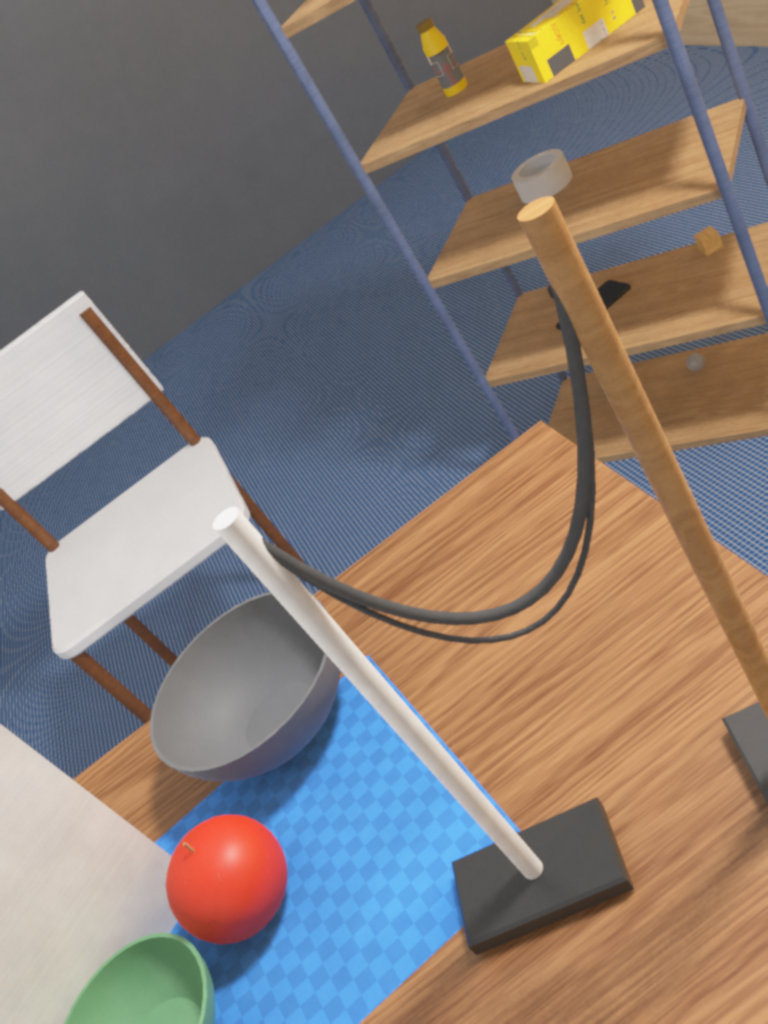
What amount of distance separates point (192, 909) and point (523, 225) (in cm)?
49.4

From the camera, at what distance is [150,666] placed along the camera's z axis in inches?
94.10

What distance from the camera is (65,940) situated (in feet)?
2.119

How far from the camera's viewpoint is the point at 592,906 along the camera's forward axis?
55.0 centimetres

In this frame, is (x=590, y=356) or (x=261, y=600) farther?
(x=261, y=600)

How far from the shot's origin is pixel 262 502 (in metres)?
2.684

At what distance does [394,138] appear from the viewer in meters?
1.706

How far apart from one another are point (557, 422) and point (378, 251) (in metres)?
1.644

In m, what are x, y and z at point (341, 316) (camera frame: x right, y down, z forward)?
(-0.149, -0.687, 3.326)

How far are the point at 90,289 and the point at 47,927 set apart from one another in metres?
3.627

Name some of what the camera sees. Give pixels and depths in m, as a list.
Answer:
- bowl [243,695]: 0.843 m

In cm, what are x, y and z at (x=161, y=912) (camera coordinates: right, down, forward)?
(-16.5, 29.6, 70.0)

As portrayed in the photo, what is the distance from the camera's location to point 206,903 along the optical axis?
2.034 feet

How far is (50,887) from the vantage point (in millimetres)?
637

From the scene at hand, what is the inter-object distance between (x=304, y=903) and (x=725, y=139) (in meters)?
1.464

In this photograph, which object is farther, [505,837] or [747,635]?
[505,837]

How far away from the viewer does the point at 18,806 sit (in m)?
0.619

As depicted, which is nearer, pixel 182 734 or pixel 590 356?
pixel 590 356
